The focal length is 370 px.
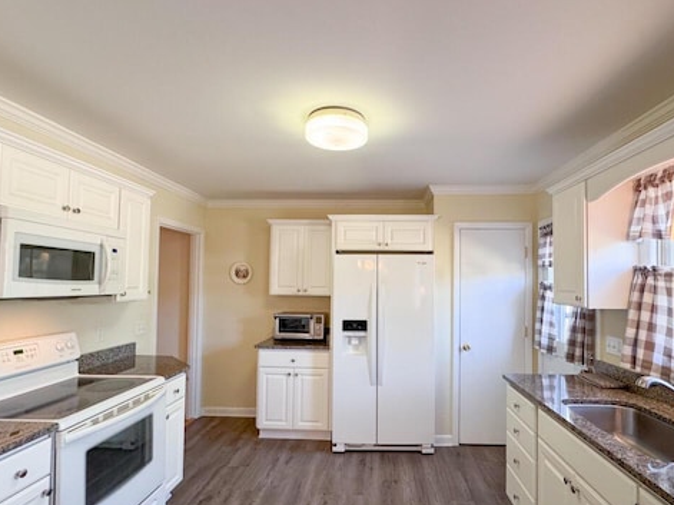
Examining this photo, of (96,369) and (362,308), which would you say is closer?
(96,369)

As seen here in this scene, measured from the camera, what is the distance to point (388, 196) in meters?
4.09

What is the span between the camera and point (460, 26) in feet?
4.58

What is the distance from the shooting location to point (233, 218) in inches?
179

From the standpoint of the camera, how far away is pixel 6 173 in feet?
6.33

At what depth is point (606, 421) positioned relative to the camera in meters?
1.87

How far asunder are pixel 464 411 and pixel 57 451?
3.06 metres

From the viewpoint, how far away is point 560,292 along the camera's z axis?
2402 mm

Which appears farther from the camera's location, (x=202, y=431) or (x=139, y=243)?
(x=202, y=431)

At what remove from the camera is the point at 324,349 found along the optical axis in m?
3.69

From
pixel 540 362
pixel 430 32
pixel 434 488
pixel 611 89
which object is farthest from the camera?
pixel 540 362

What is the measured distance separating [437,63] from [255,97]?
3.09 feet

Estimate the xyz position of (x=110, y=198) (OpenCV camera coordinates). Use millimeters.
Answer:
(-1450, -343, 2589)

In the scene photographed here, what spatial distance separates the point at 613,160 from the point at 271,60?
1809mm

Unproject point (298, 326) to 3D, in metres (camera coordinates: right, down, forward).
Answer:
(-0.39, 0.81, 4.04)

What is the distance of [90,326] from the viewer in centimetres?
285

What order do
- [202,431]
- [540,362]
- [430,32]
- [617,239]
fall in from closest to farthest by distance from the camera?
[430,32]
[617,239]
[540,362]
[202,431]

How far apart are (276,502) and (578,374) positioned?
2.33 m

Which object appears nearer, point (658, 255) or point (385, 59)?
point (385, 59)

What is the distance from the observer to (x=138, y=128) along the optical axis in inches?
99.0

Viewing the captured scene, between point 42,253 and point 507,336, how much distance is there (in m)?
3.52

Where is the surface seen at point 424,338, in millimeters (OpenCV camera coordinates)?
(828, 805, 3362)

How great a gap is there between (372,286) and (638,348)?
6.72 ft
